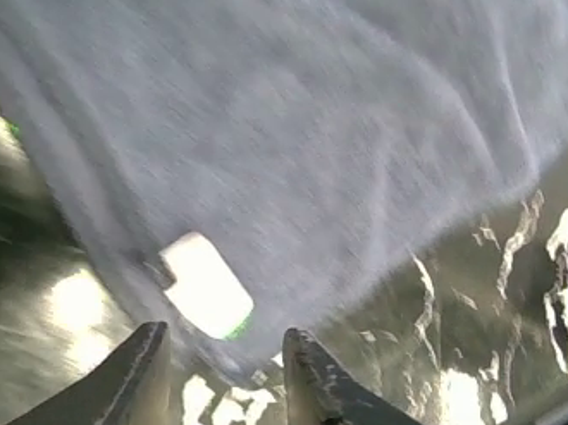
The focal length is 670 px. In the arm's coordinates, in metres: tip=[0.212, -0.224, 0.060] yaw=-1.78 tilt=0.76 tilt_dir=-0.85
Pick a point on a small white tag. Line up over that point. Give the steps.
Small white tag: at (207, 293)
Going straight down, the gripper lands at: (140, 283)
Offset right in the image ~ 0.019 m
Offset up in the image ~ -0.005 m
Image right, in the arm's axes = (cos(yaw), sin(yaw)) = (cos(-1.78), sin(-1.78)) = (-0.208, -0.978)
Image up, in the arm's axes = (-sin(yaw), cos(yaw)) = (0.978, -0.208)
Move = offset right * image right + offset up * image up = 0.019 * (-0.208, -0.978) + (-0.005) * (0.978, -0.208) = (-0.009, -0.018) m
Target = tip + move = (0.212, -0.224) + (-0.009, -0.018) = (0.203, -0.242) m
Length of the move = sqrt((-0.009)**2 + (-0.018)**2) = 0.02012 m
Already lined up (within 0.02 m)? 0.02012 >= 0.02, so no
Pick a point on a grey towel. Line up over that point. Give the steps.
Grey towel: at (295, 52)
Going straight down, the gripper lands at: (140, 283)
Offset right in the image ~ 0.050 m
Offset up in the image ~ 0.065 m
Image right, in the arm's axes = (cos(yaw), sin(yaw)) = (cos(-1.78), sin(-1.78)) = (-0.208, -0.978)
Image up, in the arm's axes = (-sin(yaw), cos(yaw)) = (0.978, -0.208)
Move = offset right * image right + offset up * image up = 0.050 * (-0.208, -0.978) + 0.065 * (0.978, -0.208) = (0.053, -0.062) m
Target = tip + move = (0.212, -0.224) + (0.053, -0.062) = (0.265, -0.286) m
Length of the move = sqrt(0.053**2 + (-0.062)**2) = 0.082 m
Already lined up (within 0.02 m)? 0.082 >= 0.02, so no
